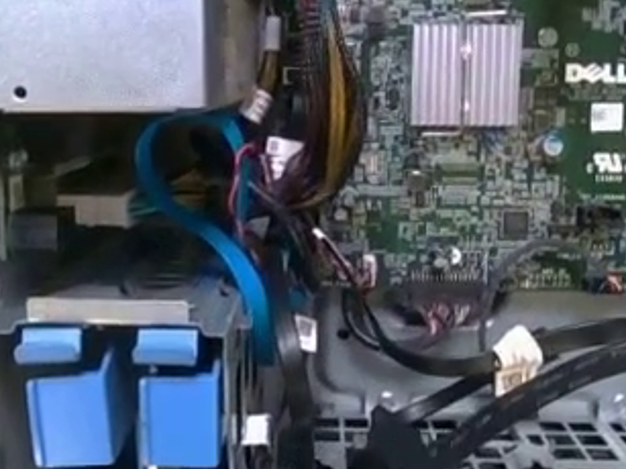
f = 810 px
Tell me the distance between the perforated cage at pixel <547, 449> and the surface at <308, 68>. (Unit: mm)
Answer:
190 millimetres
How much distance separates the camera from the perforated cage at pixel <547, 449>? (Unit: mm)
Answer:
339 millimetres
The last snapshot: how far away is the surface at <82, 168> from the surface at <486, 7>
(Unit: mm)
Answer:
173 millimetres
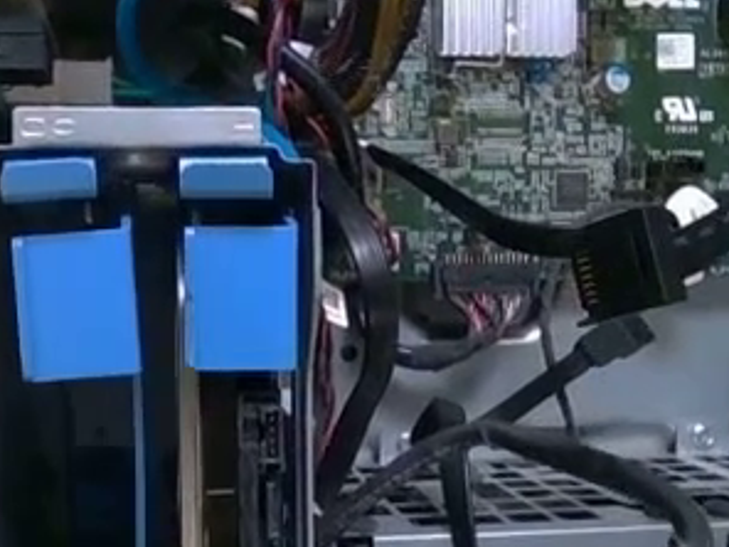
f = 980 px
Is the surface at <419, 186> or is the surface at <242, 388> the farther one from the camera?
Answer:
the surface at <419, 186>
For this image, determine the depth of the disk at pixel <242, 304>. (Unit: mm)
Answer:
174 millimetres
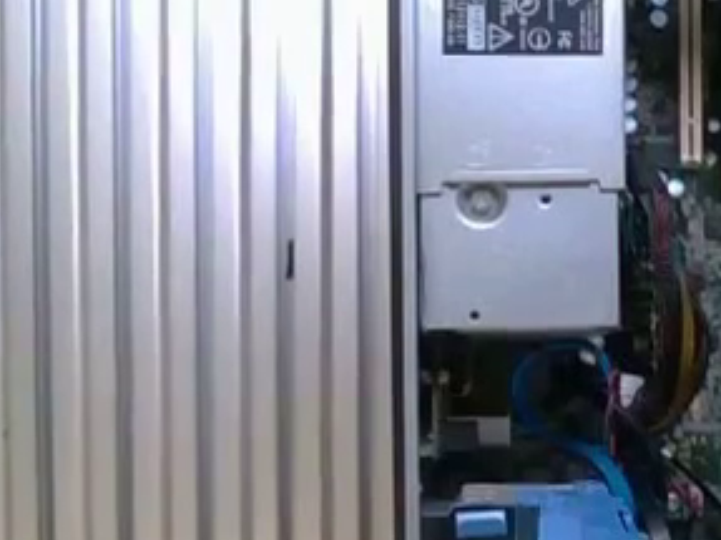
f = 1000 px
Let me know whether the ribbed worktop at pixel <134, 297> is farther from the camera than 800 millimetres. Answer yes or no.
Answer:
no
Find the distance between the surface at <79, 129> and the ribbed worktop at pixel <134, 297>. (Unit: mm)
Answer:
87 millimetres
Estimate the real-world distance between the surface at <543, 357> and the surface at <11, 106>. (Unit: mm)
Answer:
296 millimetres
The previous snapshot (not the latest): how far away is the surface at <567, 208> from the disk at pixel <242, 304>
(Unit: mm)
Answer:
182 millimetres
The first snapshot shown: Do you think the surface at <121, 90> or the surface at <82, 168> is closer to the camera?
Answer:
the surface at <121, 90>
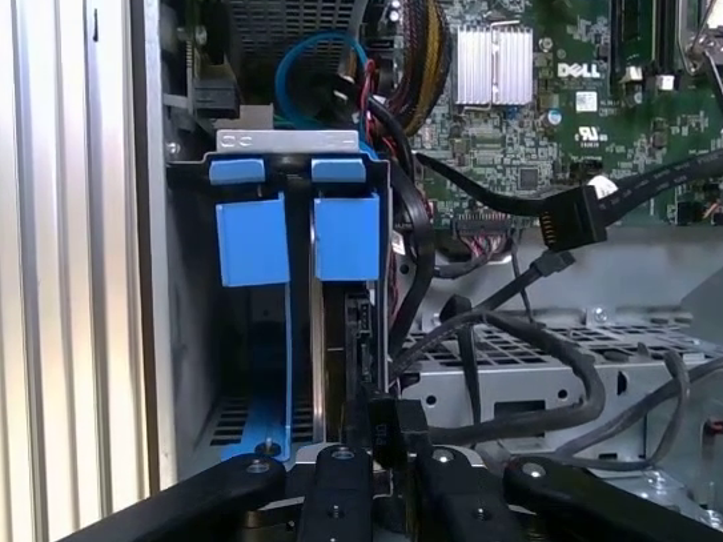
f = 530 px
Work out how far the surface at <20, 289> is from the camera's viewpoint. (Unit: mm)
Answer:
299 millimetres
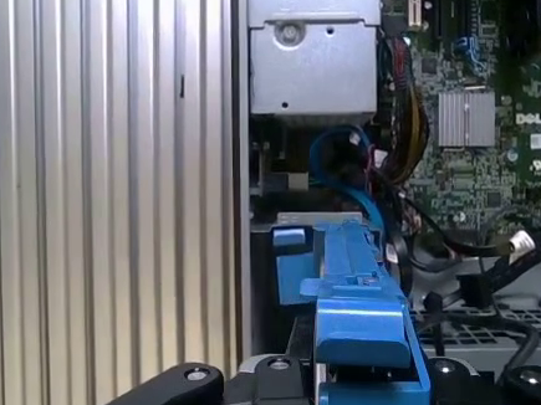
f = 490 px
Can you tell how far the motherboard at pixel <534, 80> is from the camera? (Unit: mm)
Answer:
365 millimetres
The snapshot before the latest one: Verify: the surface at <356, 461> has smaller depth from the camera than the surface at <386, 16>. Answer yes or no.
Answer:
yes
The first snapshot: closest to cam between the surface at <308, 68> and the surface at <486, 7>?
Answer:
the surface at <308, 68>
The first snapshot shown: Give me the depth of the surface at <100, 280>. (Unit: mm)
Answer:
234 millimetres
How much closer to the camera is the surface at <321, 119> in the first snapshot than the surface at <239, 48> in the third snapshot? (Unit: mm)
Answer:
244 millimetres
